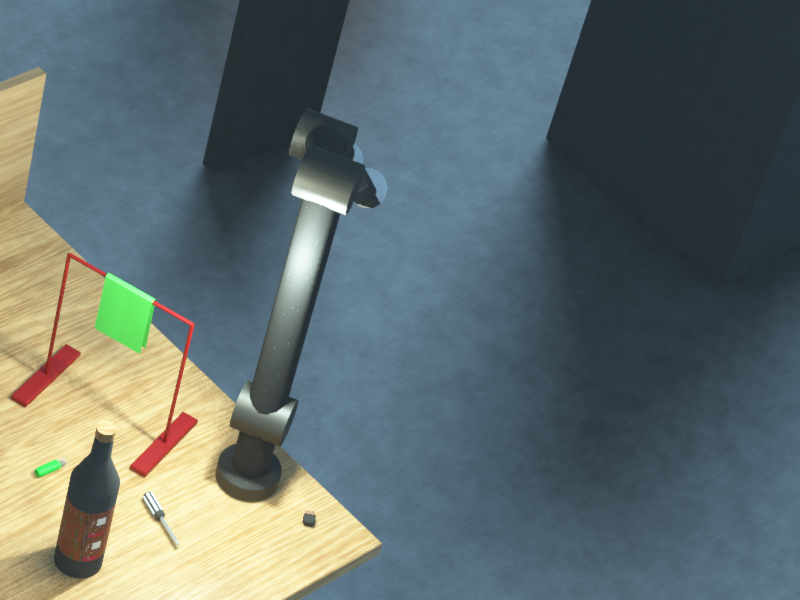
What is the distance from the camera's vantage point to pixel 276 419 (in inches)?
184.99

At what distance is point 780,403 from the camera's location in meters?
6.24

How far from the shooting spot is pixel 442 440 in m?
5.94

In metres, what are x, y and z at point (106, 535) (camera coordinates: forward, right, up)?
(4.576, -0.451, -0.362)

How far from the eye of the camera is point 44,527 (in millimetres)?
4675

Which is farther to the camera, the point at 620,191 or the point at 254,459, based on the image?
the point at 620,191

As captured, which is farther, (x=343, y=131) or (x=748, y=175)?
(x=748, y=175)

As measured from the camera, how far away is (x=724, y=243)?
6.41 metres

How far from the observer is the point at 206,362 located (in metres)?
5.96

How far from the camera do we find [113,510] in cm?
454.6

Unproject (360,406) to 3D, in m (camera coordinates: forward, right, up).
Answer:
(5.961, -0.079, -0.213)

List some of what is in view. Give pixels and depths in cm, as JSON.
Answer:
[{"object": "plug", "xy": [50, 467], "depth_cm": 475.1}, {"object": "screwdriver", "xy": [158, 512], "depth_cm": 472.7}]

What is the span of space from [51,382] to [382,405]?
1206 mm

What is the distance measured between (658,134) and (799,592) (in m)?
1.12

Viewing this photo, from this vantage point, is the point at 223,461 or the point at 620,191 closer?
the point at 223,461

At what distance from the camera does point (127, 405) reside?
4905 millimetres

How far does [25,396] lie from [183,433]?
0.26 metres

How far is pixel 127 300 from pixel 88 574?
0.44 m
